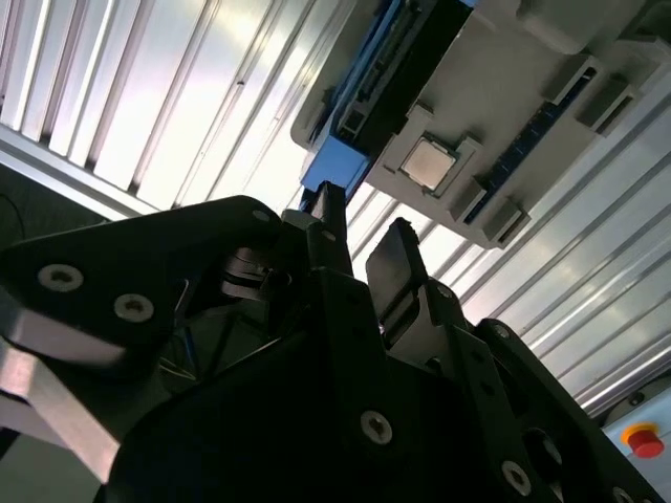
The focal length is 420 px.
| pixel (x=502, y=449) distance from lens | 7.4 centimeters. |
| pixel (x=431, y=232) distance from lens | 37.7 centimeters. |
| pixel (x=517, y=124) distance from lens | 31.6 centimeters. |
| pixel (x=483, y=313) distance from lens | 42.3 centimeters. |
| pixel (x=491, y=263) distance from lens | 39.2 centimeters. |
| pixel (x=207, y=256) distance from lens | 9.5 centimeters. |
